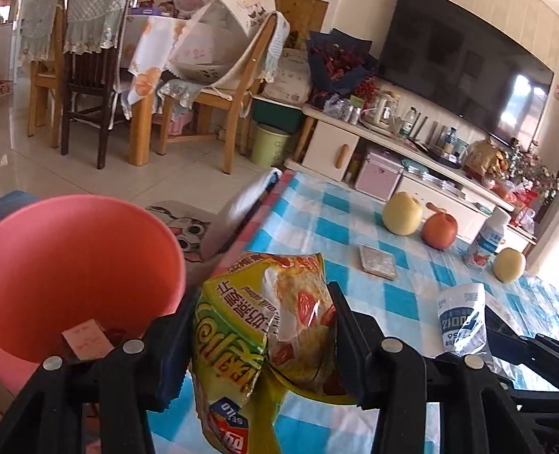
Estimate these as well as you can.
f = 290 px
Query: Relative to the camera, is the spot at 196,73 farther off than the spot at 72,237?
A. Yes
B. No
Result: A
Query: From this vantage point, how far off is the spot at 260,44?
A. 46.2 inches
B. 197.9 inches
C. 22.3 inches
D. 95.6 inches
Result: A
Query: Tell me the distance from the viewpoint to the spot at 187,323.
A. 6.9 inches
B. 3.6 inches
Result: B
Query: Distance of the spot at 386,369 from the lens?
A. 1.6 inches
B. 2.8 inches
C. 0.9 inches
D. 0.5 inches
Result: B
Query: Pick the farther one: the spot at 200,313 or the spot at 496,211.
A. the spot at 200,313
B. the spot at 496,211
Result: B
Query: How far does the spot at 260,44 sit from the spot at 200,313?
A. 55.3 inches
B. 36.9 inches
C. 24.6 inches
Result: A
